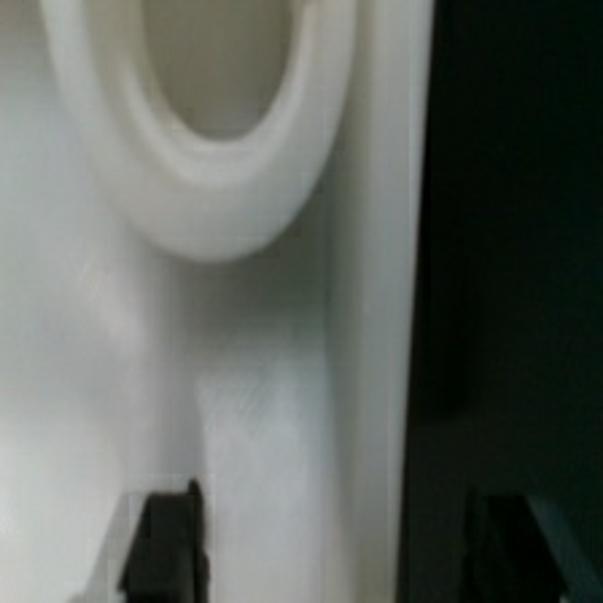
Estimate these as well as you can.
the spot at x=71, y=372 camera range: 0.081m.
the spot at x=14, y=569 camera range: 0.087m.
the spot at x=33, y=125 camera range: 0.072m.
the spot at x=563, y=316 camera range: 0.096m.
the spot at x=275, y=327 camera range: 0.085m.
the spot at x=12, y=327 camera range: 0.078m.
